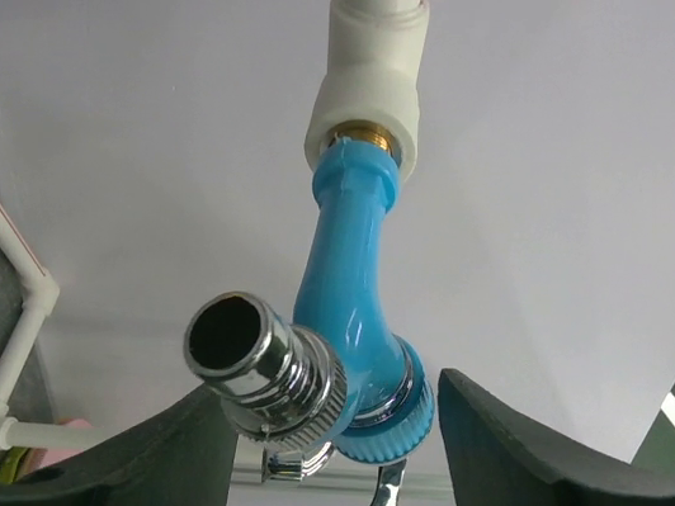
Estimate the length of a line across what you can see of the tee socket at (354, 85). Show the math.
Actual size ≈ 3.5 cm
Edge pixels: (322, 83), (416, 91)
Size in the image = sqrt((416 - 322)^2 + (91 - 83)^2) = 94 px
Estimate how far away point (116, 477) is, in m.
0.073
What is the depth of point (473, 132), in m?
0.565
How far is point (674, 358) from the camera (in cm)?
75.1
